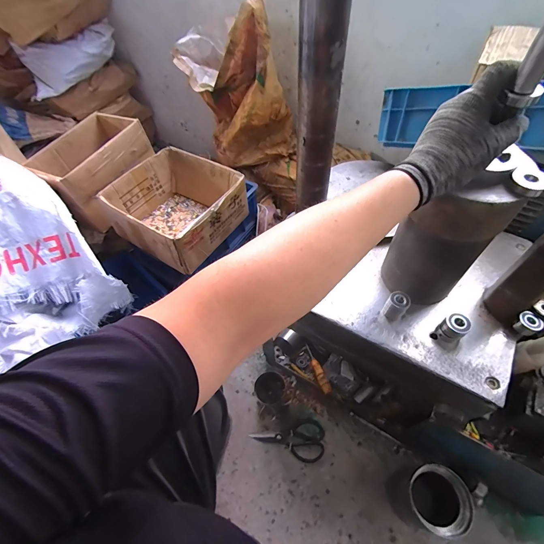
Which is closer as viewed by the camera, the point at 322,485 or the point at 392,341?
the point at 392,341

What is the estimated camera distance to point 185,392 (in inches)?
8.91

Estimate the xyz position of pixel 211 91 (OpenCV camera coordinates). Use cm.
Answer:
(-20.2, -60.6, 101.3)

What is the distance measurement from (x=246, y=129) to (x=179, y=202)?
0.366 meters

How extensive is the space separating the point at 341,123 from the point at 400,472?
1.133 m

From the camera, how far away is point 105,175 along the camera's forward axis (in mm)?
880

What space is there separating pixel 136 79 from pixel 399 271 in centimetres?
154.4

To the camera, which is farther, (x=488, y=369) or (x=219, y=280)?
(x=488, y=369)

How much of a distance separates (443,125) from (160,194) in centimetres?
84.2

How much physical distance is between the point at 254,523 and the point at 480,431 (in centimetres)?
56.3

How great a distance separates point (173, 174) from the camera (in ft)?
3.174

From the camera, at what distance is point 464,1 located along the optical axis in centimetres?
73.0

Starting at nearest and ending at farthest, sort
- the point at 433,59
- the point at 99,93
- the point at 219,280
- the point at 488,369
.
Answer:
1. the point at 219,280
2. the point at 488,369
3. the point at 433,59
4. the point at 99,93

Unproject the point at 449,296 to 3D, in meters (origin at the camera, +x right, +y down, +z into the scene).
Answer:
(0.342, 0.047, 0.581)

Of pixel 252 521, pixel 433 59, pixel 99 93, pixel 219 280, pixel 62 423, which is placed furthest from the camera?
pixel 99 93

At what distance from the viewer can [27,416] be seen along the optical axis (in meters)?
0.176

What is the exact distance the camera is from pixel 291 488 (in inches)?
30.64

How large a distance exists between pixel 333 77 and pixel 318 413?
0.821 m

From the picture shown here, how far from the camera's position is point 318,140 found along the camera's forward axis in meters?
0.495

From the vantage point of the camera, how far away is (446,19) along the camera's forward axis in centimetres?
76.9

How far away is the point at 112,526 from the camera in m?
0.247

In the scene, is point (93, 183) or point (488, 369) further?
point (93, 183)

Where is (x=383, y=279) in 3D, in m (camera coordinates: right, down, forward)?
(0.222, 0.016, 0.599)
